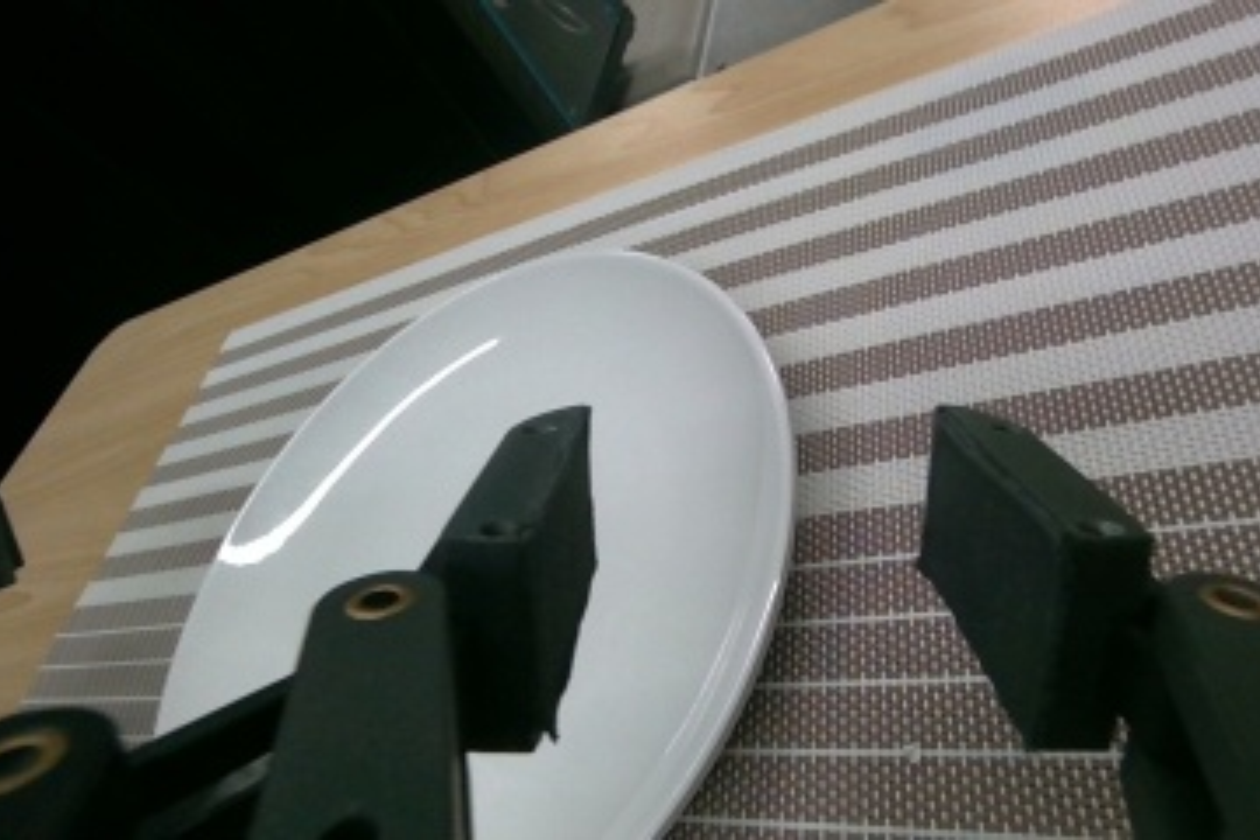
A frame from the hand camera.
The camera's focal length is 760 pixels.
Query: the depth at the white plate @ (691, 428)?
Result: ~0.197 m.
